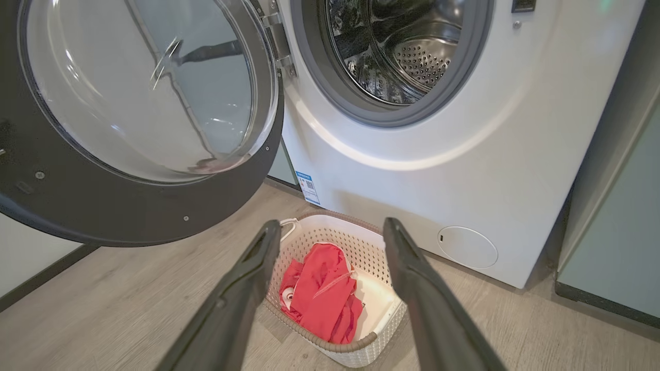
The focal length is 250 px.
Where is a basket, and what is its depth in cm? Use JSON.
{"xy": [324, 225], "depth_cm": 57.6}
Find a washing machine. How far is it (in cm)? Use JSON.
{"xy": [429, 99], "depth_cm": 37.9}
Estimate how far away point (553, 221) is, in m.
0.35
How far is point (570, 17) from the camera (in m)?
0.22
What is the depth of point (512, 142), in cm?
32.3
